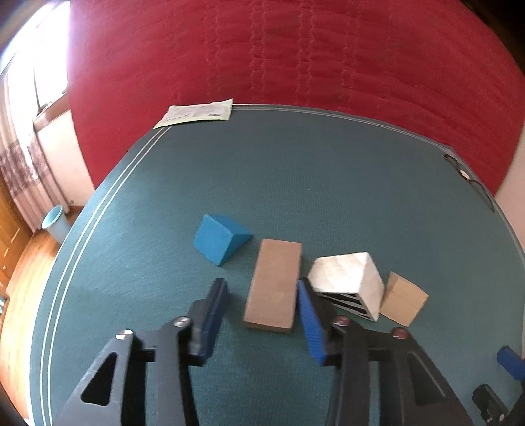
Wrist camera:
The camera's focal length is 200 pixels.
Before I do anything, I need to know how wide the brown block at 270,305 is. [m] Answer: A grasp on the brown block at 270,305 requires a jaw opening of about 0.027 m.
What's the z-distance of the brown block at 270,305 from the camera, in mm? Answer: The camera is separated from the brown block at 270,305 by 108 mm.
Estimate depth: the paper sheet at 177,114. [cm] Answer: The distance between the lens and the paper sheet at 177,114 is 33.1 cm.
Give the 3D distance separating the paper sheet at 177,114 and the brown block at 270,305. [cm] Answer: The paper sheet at 177,114 and the brown block at 270,305 are 39.5 cm apart.
